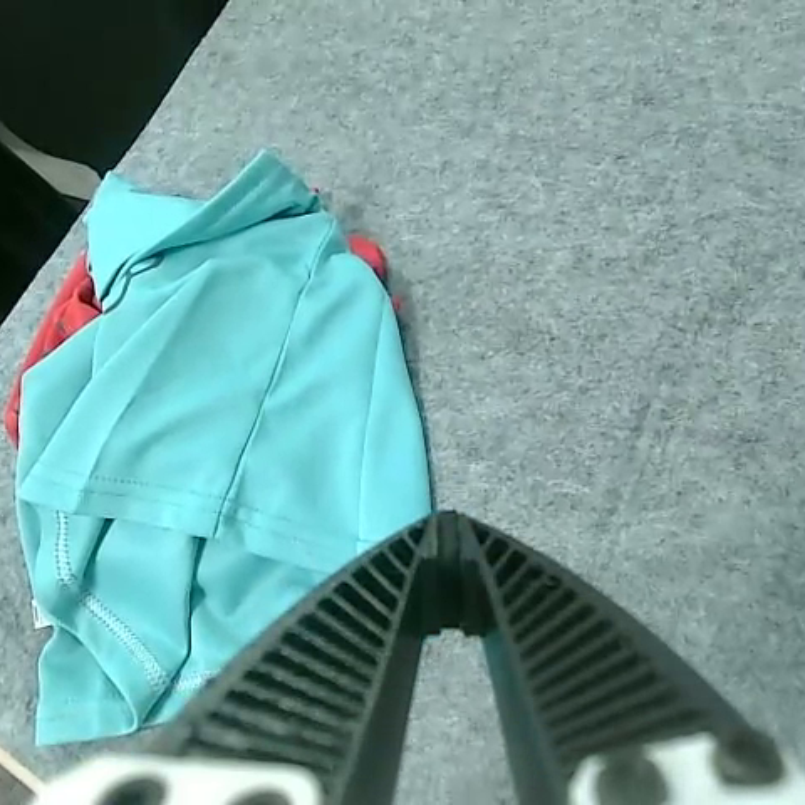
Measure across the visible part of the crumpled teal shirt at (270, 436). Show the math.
Actual size ≈ 17.3 cm
Edge pixels: (16, 462), (420, 422)
Size in the image = √((420 − 16)² + (462 − 422)²) = 406 px
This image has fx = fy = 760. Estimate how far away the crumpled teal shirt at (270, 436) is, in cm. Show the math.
Distance = focal length × actual size ÷ size in the image = 760 × 17.3 ÷ 406 = 32.4 cm
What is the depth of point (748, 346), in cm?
31.3
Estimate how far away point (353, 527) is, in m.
0.321
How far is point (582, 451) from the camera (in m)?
0.313
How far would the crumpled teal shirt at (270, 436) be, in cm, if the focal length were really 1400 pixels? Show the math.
Distance = focal length × actual size ÷ size in the image = 1400 × 17.3 ÷ 406 = 59.7 cm
